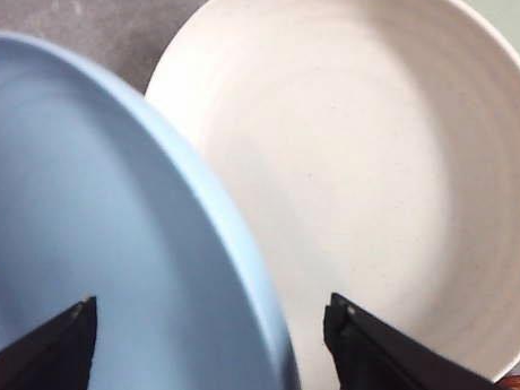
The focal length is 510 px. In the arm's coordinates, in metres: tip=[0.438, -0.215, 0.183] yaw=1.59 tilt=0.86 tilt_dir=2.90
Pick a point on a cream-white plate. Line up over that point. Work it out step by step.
Cream-white plate: pixel (374, 163)
Spot straight below the gripper: (189, 333)
Offset right in the image: about 0.087 m
Offset up in the image: about 0.083 m
Image right, in the arm's axes = (cos(yaw), sin(yaw)) = (cos(1.59), sin(1.59)) = (-0.019, 1.000)
Image up, in the arm's axes = (-sin(yaw), cos(yaw)) = (-1.000, -0.019)
Move = offset right * image right + offset up * image up = 0.087 * (-0.019, 1.000) + 0.083 * (-1.000, -0.019) = (-0.085, 0.085) m
New position = tip + move = (0.438, -0.215) + (-0.085, 0.085) = (0.353, -0.130) m
Length of the move = sqrt((-0.085)^2 + 0.085^2) = 0.120 m
Lined up before moving (within 0.02 m)? 0.120 >= 0.02, so no
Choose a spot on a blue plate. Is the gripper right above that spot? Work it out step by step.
Blue plate: pixel (86, 265)
Spot straight below the gripper: (189, 333)
Offset right in the image: about -0.031 m
Offset up in the image: about 0.030 m
Image right, in the arm's axes = (cos(yaw), sin(yaw)) = (cos(1.59), sin(1.59)) = (-0.019, 1.000)
Image up, in the arm's axes = (-sin(yaw), cos(yaw)) = (-1.000, -0.019)
Move = offset right * image right + offset up * image up = -0.031 * (-0.019, 1.000) + 0.030 * (-1.000, -0.019) = (-0.029, -0.032) m
New position = tip + move = (0.438, -0.215) + (-0.029, -0.032) = (0.409, -0.247) m
Length of the move = sqrt((-0.029)^2 + (-0.032)^2) = 0.043 m
Lined up (within 0.02 m)? 0.043 >= 0.02, so no
